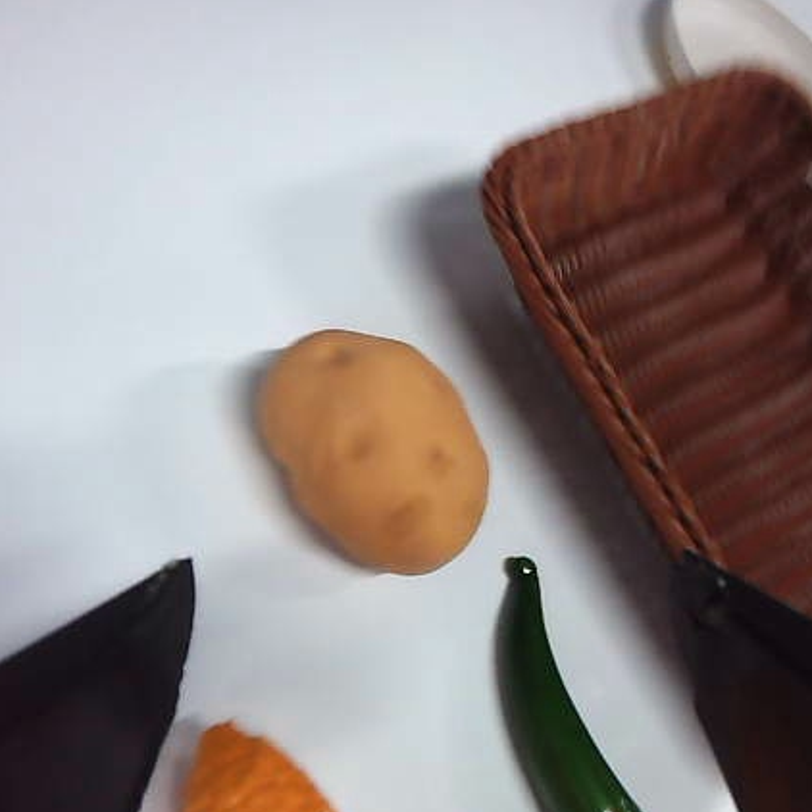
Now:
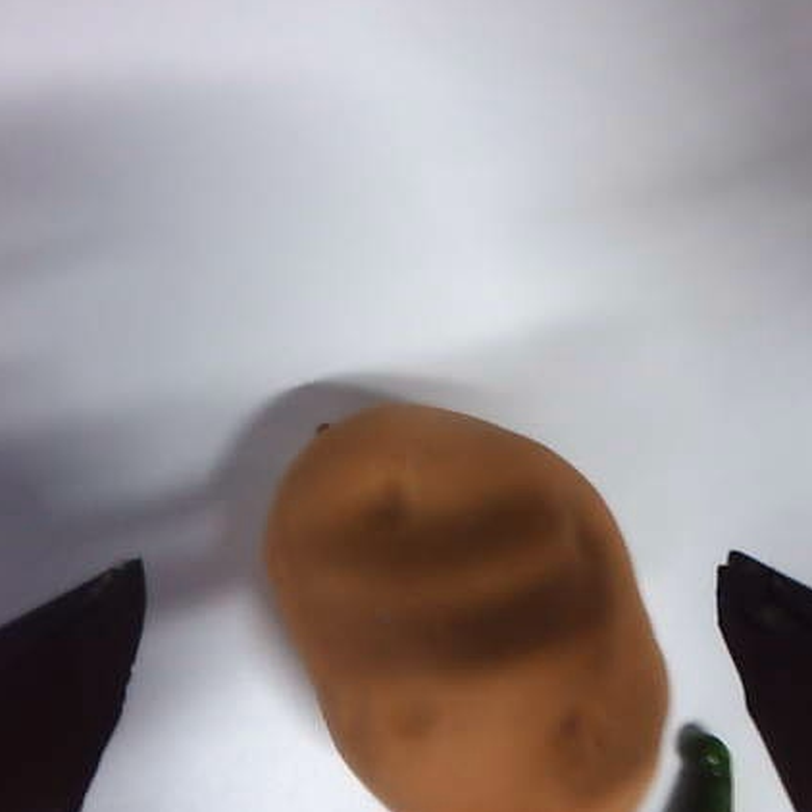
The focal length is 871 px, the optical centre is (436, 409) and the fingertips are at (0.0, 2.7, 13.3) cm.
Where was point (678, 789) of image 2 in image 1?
[506, 600]
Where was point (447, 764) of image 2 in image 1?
[377, 468]
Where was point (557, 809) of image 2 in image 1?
[434, 501]
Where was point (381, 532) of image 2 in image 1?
[336, 367]
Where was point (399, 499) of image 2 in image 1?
[343, 354]
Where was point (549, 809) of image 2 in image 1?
[430, 500]
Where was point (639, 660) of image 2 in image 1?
[469, 437]
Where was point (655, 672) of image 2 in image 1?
[478, 450]
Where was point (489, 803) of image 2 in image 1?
[399, 491]
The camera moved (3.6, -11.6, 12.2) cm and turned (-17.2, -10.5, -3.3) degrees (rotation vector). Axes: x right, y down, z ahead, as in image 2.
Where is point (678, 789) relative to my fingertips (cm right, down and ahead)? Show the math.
In image 1: (506, 600)
Lens distortion: small
Corrected for the turn = (506, 600) rotated by (17.2, 10.5, 3.3) degrees = (665, 345)
Shift in y = 345 − 789 = -444 px
Pixels from centre = 345 − 409 = -64 px
Depth = (focal length × move down − pixels from centre × move ahead) / shift = (871 × (-11.6) − (-64) × 12.2) / (-444) = (-10103.6 − (-780.8)) / (-444) = -9322.8 / (-444) = 21.0 cm
Right of the camera = (x − centre x) × depth / focal length = (678 − 436) × 21.0 / 871 = 5.8 cm
Down from the camera = (y − centre y) × depth / focal length = (789 − 409) × 21.0 / 871 = 9.2 cm
From the fingertips = (right, down, depth) − fingertips = (5.8, 9.2, 21.0) − (0.0, 2.7, 13.3) = (5.8, 6.5, 7.7) cm
If I closed now, would that point be between the fingertips? no
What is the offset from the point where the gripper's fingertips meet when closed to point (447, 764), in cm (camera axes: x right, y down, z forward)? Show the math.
In image 1: (377, 468)
Lens distortion: small
Corrected for the turn = (377, 468) rotated by (17.2, 10.5, 3.3) degrees = (543, 203)
Shift in y = 203 − 764 = -561 px
Pixels from centre = 203 − 409 = -206 px
Depth = (focal length × move down − pixels from centre × move ahead) / shift = (871 × (-11.6) − (-206) × 12.2) / (-561) = (-10103.6 − (-2513.2)) / (-561) = -7590.4 / (-561) = 13.5 cm
Right of the camera = (x − centre x) × depth / focal length = (447 − 436) × 13.5 / 871 = 0.2 cm
Down from the camera = (y − centre y) × depth / focal length = (764 − 409) × 13.5 / 871 = 5.5 cm
From the fingertips = (right, down, depth) − fingertips = (0.2, 5.5, 13.5) − (0.0, 2.7, 13.3) = (0.2, 2.8, 0.2) cm
If I closed now, would that point be between the fingertips? no
